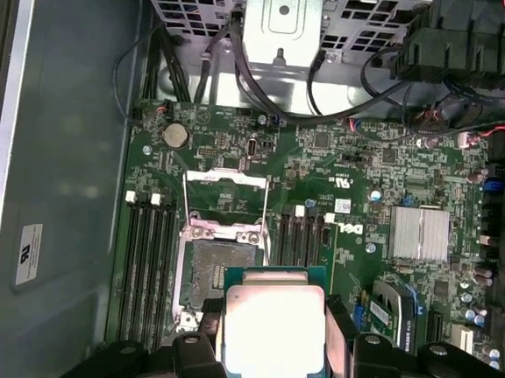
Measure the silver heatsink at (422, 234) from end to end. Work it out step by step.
True span ≈ 4.6 cm
Edge pixels: (390, 232), (448, 236)
Apparent span = sqrt((448 - 390)^2 + (236 - 232)^2) = 58 px
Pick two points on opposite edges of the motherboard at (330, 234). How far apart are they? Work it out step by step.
True span ≈ 29.9 cm
Edge pixels: (119, 223), (477, 243)
Apparent span = sqrt((477 - 119)^2 + (243 - 223)^2) = 359 px
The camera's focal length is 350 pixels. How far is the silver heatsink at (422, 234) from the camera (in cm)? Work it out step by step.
Depth = focal length * true span / apparent span = 350 * 4.6 / 58 = 27.8 cm
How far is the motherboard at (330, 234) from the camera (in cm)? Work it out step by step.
Depth = focal length * true span / apparent span = 350 * 29.9 / 359 = 29.2 cm
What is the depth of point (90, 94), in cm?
22.0
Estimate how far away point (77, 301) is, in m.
0.240
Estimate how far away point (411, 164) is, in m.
0.293
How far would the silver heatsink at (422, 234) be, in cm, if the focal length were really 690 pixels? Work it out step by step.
Depth = focal length * true span / apparent span = 690 * 4.6 / 58 = 54.7 cm
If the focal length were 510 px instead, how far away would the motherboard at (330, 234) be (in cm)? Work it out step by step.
Depth = focal length * true span / apparent span = 510 * 29.9 / 359 = 42.5 cm
